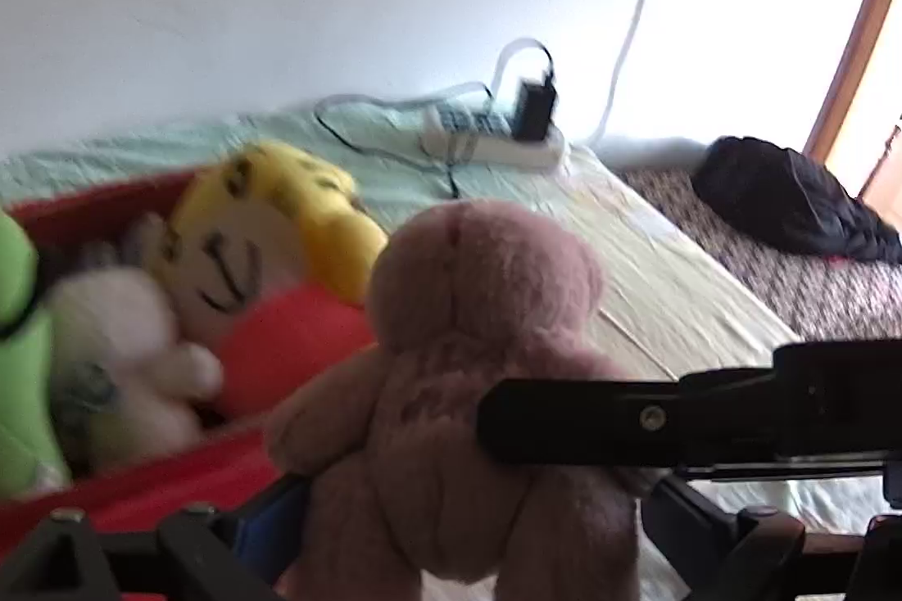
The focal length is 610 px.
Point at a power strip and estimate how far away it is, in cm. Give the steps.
Pixel: (462, 133)
Edge pixels: (422, 131), (566, 147)
Size in pixels = sqrt((566 - 422)**2 + (147 - 131)**2) = 145 px
Real size ~ 16.4 cm
Distance = focal length * real size / size in pixels = 610 * 16.4 / 145 = 69.0 cm
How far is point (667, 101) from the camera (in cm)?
102.1
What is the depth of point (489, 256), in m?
0.135
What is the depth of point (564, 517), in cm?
11.6
